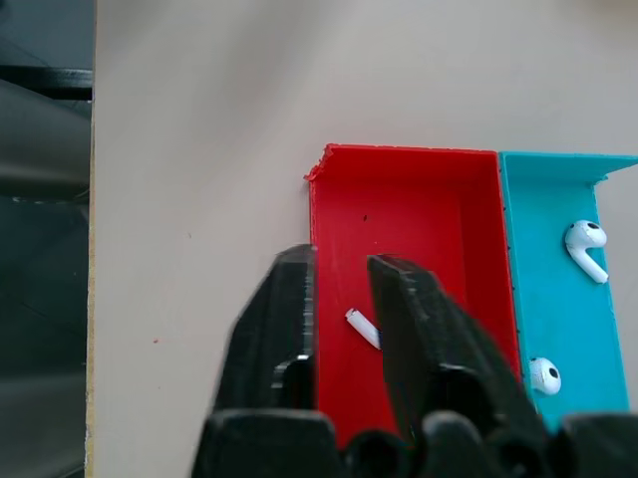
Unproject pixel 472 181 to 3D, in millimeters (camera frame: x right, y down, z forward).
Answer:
(72, -26, 178)

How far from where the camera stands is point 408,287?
2.94 inches

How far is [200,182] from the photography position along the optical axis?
17.5 cm

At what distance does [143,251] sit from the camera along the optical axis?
16.7 cm

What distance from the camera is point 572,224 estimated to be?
192 mm

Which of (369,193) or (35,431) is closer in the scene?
(369,193)

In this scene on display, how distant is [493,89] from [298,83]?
102 mm

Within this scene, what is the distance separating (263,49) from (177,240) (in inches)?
3.98

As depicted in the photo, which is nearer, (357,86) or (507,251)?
(507,251)

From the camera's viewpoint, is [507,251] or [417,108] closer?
[507,251]

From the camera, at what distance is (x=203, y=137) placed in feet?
0.59

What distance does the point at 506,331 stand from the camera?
15.4 centimetres

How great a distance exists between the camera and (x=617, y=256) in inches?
7.69

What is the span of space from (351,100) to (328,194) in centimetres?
5.0

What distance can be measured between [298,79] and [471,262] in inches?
4.67

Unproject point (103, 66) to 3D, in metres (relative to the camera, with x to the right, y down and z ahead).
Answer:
(-0.096, -0.079, 0.178)

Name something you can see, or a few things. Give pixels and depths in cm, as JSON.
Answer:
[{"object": "white earbud stem", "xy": [360, 327], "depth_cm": 16.4}]

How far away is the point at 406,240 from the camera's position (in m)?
0.18
